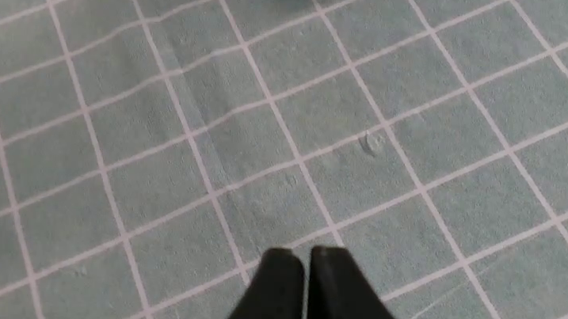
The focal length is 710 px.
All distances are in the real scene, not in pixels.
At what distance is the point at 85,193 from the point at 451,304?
18.7 centimetres

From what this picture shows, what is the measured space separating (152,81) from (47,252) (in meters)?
0.104

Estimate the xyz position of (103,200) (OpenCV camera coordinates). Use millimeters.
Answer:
(-91, 21, 363)

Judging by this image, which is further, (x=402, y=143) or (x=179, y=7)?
(x=179, y=7)

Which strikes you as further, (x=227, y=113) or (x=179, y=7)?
(x=179, y=7)

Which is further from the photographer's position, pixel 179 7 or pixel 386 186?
pixel 179 7

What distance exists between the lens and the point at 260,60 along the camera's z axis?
1.272ft

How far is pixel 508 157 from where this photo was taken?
348 mm

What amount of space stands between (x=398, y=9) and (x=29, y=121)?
21.1cm

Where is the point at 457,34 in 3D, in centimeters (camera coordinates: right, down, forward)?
(9.3, -6.7, 38.0)

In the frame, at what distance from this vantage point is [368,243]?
33.8 centimetres

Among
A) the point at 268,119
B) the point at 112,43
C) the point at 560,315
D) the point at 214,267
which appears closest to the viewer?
the point at 560,315

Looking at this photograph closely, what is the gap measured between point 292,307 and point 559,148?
0.286 m

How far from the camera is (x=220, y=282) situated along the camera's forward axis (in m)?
0.339

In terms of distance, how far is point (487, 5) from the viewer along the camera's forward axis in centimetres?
38.5

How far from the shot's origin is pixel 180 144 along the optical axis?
37.2 centimetres

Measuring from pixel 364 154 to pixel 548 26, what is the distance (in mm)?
122

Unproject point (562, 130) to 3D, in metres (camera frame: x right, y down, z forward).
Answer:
(0.137, -0.014, 0.350)

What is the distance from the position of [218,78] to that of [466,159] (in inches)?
5.41

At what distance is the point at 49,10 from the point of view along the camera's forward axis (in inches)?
16.54

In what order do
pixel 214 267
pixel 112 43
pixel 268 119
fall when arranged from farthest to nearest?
pixel 112 43, pixel 268 119, pixel 214 267

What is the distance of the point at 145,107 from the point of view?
384 mm

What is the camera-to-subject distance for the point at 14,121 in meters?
0.391
